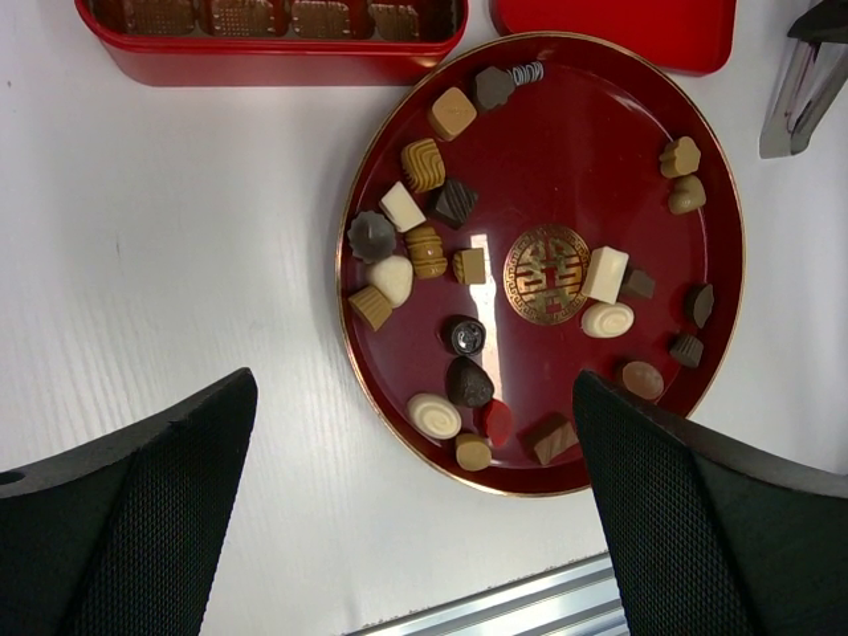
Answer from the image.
Q1. How much jaw opening does the chocolate located at (469, 384) require?
A1. roughly 3.0 cm

Q2. how far away is the chocolate located at (469, 384) from the camera in this shot
A2. The chocolate located at (469, 384) sits about 33.9 cm away.

Q3. How far off is the chocolate located at (469, 384) from the red lid located at (681, 33)?
A3. Looks like 29.6 cm.

